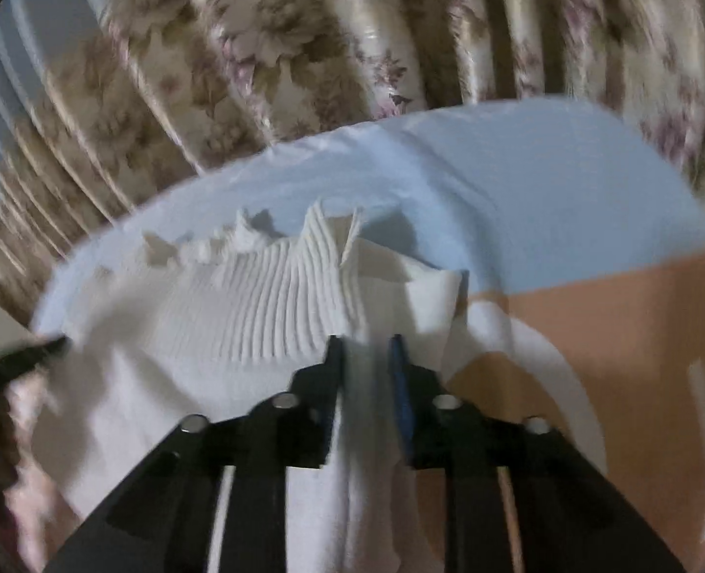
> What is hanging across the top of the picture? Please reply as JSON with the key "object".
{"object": "floral curtain or draped fabric"}
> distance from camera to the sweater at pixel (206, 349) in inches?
6.5
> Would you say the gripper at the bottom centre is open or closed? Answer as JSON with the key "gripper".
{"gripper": "partly open, with a gap between the fingertips"}
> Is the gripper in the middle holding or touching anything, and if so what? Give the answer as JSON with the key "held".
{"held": "white knitted fabric"}
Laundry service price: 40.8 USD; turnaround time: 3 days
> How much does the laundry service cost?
40.8 USD
